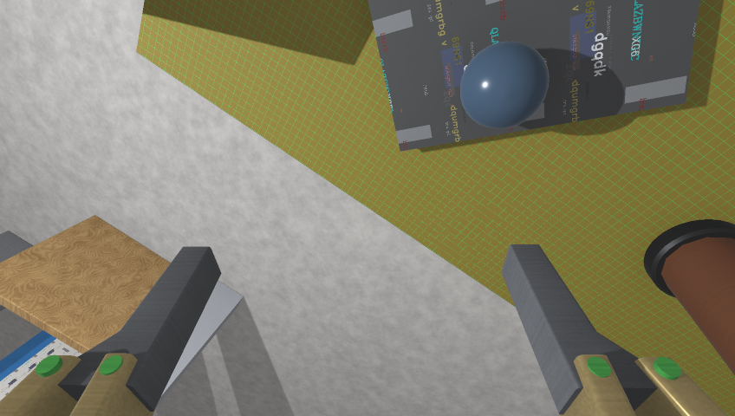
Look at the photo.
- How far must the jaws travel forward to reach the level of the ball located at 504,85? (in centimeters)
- roughly 17.1 cm
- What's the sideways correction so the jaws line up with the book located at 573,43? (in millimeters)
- right 171 mm
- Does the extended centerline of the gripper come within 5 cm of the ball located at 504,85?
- no
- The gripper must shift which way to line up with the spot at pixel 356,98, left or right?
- left
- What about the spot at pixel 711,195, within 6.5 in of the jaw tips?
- no
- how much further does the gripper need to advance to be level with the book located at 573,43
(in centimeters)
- roughly 22.7 cm
